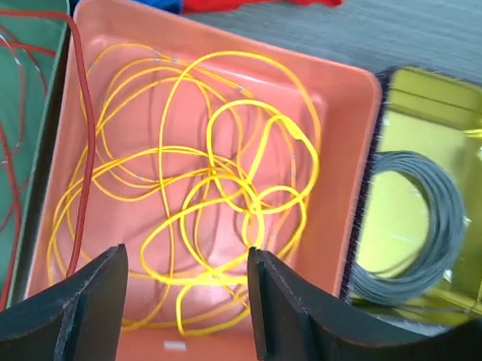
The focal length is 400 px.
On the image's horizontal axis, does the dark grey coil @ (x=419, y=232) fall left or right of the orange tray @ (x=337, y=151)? right
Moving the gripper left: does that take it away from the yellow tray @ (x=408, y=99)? yes
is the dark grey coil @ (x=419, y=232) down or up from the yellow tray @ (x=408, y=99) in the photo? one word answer down
